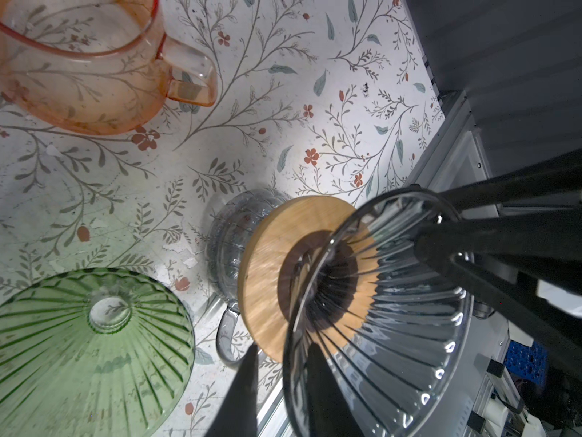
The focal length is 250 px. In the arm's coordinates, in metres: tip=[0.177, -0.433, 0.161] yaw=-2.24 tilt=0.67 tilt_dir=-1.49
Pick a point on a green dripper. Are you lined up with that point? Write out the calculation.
Green dripper: pixel (72, 341)
Spot straight below the gripper: (279, 360)
Gap right in the picture ≈ -0.084 m
Gap up in the picture ≈ -0.027 m (as if seen from straight overhead; perspective puts the point's pixel above the landing spot)
Picture right, in the arm's axes = (cos(yaw), sin(yaw)) = (cos(-2.24), sin(-2.24)) = (-0.620, -0.784)
Picture up, in the arm's axes = (-sin(yaw), cos(yaw)) = (0.784, -0.620)
Move = gap right × picture right + gap up × picture up = -0.084 × (-0.620, -0.784) + (-0.027) × (0.784, -0.620) = (0.031, 0.083) m
New position = tip + move = (0.177, -0.433) + (0.031, 0.083) = (0.208, -0.350) m
Distance to move = √(0.031² + 0.083²) = 0.089 m
Lined up (within 0.02 m)? 0.089 ≥ 0.02, so no
